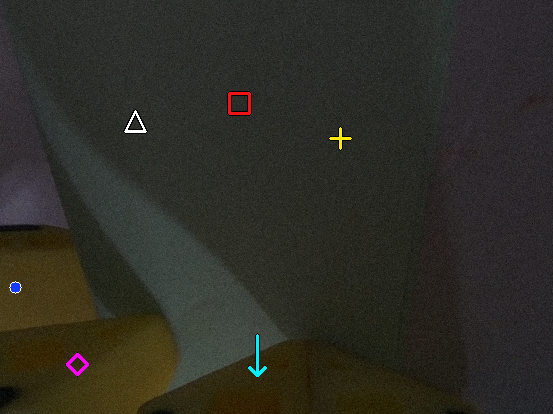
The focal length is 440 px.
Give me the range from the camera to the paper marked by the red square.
7.3 cm
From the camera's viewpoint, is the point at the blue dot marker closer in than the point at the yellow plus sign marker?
no
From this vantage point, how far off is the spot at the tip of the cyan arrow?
7.5 cm
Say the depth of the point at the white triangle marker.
8.8 cm
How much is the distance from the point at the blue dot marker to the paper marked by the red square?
10.1 cm
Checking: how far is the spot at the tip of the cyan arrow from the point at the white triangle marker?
5.3 cm
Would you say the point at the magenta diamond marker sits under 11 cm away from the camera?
yes
